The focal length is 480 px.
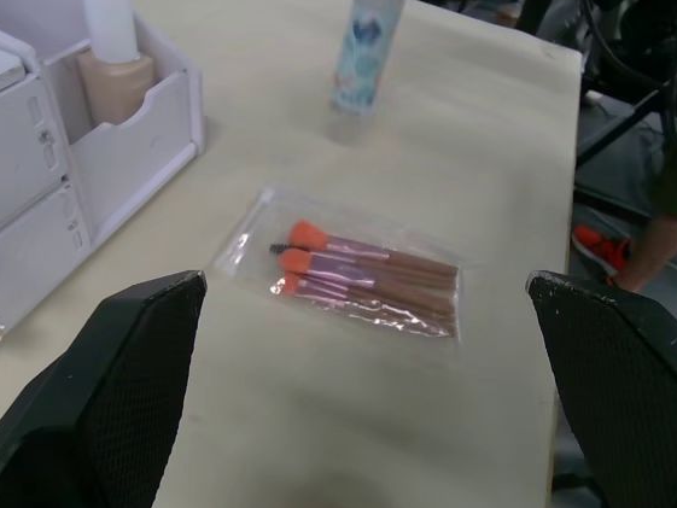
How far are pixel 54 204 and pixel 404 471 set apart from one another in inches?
8.09

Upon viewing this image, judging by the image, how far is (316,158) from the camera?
0.365 m

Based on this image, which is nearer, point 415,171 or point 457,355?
point 457,355

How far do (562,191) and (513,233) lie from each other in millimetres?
84

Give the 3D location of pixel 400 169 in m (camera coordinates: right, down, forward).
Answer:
(0.048, -0.066, 0.371)

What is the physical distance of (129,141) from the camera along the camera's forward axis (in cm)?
26.5

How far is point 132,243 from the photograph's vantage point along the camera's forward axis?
28.0 cm

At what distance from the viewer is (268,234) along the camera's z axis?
0.991 ft

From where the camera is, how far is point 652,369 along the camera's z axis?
0.066 meters

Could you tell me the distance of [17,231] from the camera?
8.07 inches

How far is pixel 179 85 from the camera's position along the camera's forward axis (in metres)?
0.292

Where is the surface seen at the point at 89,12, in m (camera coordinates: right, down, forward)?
(-0.135, -0.131, 0.249)

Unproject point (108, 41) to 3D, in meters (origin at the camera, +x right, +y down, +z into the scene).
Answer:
(-0.128, -0.118, 0.256)

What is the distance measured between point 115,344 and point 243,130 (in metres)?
0.333

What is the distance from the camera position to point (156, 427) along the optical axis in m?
0.073

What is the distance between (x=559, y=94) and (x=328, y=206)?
34.1 centimetres

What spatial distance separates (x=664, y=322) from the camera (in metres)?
0.071

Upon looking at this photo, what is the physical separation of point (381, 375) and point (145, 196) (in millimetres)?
180

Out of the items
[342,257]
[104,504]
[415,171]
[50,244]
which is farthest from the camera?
[415,171]

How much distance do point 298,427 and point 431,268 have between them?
0.132 metres

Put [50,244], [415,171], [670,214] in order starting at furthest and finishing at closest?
[670,214], [415,171], [50,244]

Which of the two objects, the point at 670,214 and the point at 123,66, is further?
the point at 670,214

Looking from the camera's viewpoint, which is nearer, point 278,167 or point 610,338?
point 610,338
